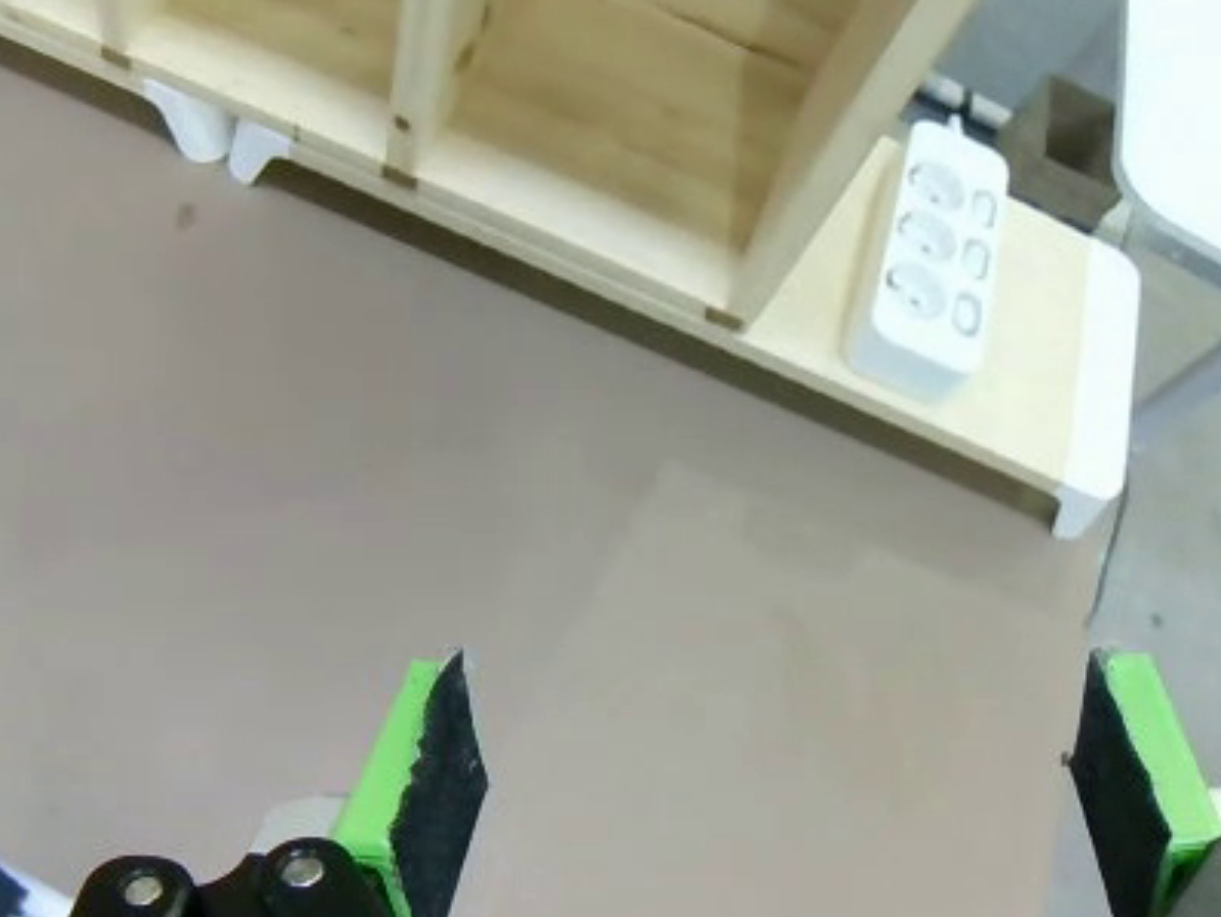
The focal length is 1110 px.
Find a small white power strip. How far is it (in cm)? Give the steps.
Position in the image: (931, 256)
Edges: (873, 240), (991, 276)
Span in the image = √((991 - 873)² + (276 - 240)²) = 123 px
Real span ≈ 7.3 cm
Depth = focal length · real span / span in the image = 1110 · 7.3 / 123 = 65.9 cm
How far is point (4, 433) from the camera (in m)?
0.484
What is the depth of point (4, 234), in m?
0.529
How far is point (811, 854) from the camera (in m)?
0.535
